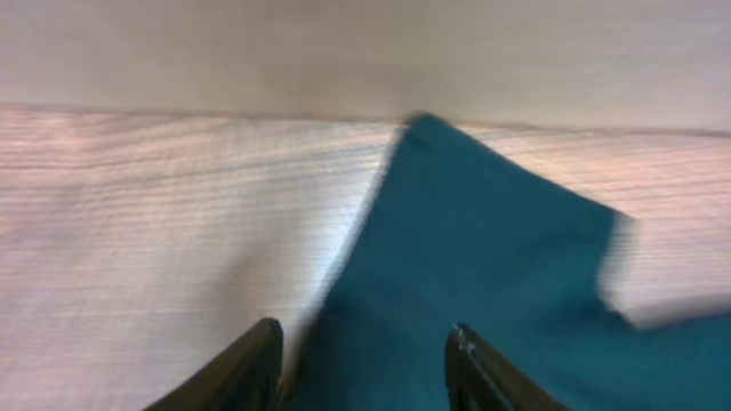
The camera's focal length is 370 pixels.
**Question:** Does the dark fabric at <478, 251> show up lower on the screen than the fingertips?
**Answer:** No.

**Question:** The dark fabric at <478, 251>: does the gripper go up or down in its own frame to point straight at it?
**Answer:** Move down.

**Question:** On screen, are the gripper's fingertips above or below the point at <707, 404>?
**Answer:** In the camera image, the gripper's fingertips are above the point at <707, 404>.

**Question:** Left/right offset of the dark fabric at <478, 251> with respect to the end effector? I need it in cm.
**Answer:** Looks like 7.2cm to the right.

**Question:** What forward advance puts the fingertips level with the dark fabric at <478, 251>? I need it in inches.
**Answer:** About 5.2in.

